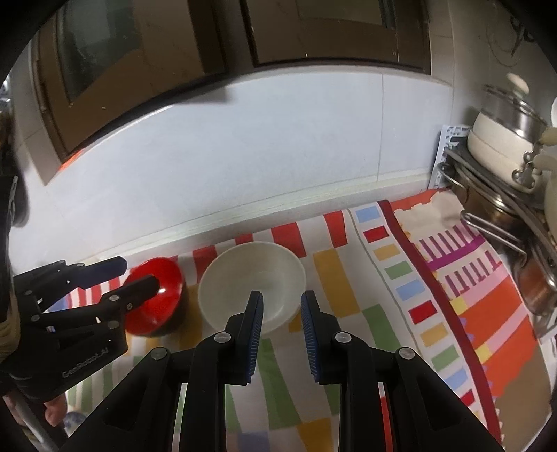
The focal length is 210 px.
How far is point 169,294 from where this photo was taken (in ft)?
0.867

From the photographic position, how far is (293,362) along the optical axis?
0.205 m

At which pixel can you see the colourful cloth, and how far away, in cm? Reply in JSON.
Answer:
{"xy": [435, 296], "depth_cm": 22.3}

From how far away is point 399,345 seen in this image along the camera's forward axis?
0.639 feet

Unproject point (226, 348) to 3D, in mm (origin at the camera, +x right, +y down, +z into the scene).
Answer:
(-21, 41, 72)

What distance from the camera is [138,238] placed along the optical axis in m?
0.311

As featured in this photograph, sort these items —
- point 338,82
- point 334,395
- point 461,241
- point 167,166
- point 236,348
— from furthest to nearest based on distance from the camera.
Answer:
point 461,241, point 167,166, point 338,82, point 334,395, point 236,348

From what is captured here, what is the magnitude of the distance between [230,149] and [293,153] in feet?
0.279

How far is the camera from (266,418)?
6.39 inches

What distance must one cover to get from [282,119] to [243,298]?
0.756 ft

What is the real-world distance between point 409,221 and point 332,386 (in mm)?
282

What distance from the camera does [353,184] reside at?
1.092ft

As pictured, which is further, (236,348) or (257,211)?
(257,211)

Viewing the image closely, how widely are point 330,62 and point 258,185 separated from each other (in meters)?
0.224

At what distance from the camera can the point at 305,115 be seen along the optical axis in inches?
9.44

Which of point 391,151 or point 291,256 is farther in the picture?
point 391,151

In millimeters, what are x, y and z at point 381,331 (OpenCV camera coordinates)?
(115, 106, 212)

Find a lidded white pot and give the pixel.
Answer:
(501, 139)

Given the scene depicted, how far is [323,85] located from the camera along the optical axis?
0.699 ft
